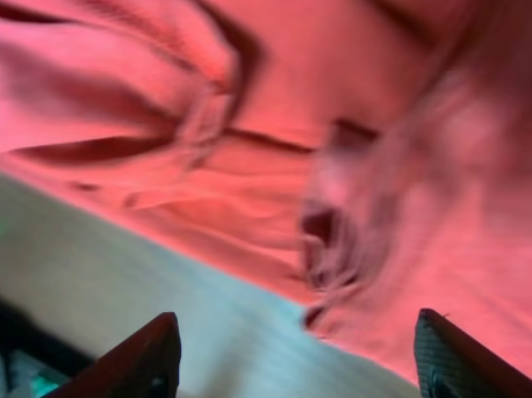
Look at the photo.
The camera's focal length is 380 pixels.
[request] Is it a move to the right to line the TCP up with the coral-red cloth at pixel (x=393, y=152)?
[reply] Yes
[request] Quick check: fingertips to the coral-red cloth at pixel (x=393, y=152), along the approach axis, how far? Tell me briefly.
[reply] About 1.8 inches, forward only.
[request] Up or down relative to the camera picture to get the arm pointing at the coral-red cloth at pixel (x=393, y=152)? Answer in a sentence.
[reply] Move the hand up.
